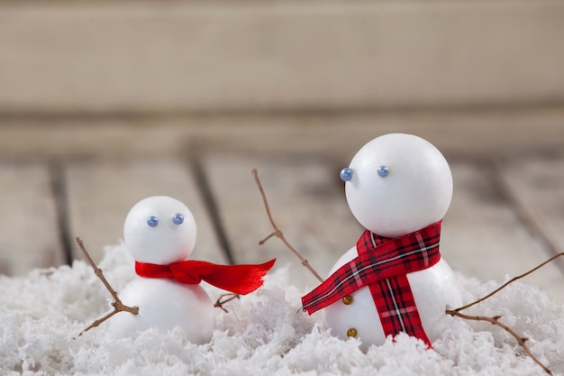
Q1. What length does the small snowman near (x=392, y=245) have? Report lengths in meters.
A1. 0.078 m or so.

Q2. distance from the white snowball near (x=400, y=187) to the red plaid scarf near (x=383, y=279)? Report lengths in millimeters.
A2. The distance is about 35 mm.

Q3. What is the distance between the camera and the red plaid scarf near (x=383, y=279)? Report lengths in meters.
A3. Looks like 0.521 m.

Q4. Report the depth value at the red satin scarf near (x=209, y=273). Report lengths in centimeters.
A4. 54.3 cm, roughly.

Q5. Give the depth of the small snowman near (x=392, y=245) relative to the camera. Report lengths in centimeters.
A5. The small snowman near (x=392, y=245) sits about 52.3 cm away.

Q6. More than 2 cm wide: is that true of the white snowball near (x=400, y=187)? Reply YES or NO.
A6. YES

